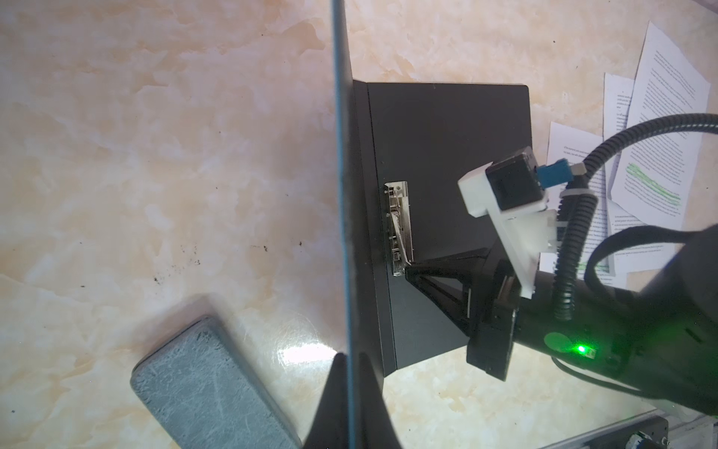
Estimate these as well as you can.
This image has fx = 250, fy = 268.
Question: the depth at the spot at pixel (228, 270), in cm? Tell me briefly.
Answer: Roughly 24.0 cm.

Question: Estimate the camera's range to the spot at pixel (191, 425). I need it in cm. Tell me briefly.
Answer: It's roughly 20.3 cm from the lens.

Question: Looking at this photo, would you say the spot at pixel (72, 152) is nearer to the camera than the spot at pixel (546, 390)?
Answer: Yes.

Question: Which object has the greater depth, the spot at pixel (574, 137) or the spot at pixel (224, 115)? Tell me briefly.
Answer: The spot at pixel (574, 137), it's more distant.

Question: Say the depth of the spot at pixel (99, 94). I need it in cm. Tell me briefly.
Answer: About 20.7 cm.

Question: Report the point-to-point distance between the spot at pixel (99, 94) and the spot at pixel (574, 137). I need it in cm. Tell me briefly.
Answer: It comes to 57.0 cm.

